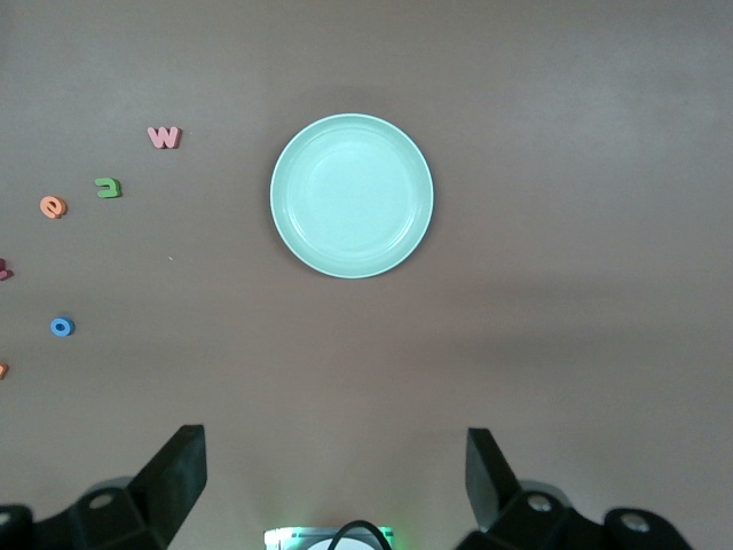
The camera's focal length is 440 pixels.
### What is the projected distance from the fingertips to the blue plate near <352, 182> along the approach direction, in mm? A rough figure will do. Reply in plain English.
408 mm.

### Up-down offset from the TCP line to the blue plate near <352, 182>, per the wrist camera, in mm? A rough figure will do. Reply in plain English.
131 mm up.

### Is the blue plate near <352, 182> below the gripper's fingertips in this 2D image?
No.

